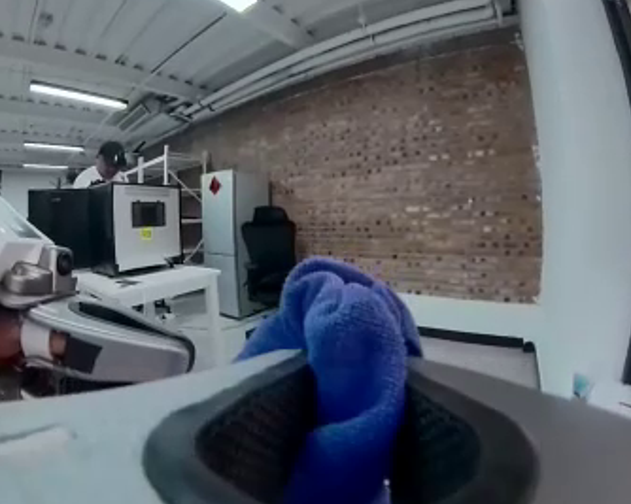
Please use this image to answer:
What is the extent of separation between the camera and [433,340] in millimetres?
2220

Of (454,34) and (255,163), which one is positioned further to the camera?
(255,163)

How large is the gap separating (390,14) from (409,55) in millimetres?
475

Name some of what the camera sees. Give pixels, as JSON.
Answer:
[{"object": "blue cloth", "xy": [344, 391]}]

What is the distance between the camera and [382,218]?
96.80 inches

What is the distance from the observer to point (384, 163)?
7.771 ft

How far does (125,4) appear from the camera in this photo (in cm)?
167.9

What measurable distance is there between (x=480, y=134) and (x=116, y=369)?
2.389 metres

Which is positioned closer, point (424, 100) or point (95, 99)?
point (424, 100)

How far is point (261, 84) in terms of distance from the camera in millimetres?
2778

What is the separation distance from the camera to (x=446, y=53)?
6.144ft

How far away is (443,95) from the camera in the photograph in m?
1.960

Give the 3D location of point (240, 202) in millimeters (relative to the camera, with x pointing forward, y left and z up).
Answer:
(2832, 760, 485)

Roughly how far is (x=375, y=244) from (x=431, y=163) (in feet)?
2.873

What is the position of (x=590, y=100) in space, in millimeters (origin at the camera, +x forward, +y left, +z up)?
(670, -1003, 527)

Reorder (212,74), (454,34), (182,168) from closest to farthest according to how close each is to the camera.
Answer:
(454,34) → (212,74) → (182,168)

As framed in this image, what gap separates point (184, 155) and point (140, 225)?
266.0 cm

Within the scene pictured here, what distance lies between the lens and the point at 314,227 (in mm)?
2921
